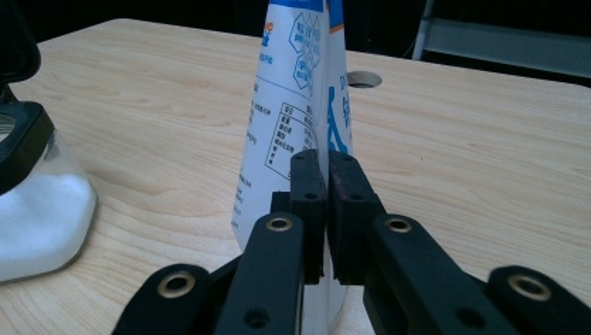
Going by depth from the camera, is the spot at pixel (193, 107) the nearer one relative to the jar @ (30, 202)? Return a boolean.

false

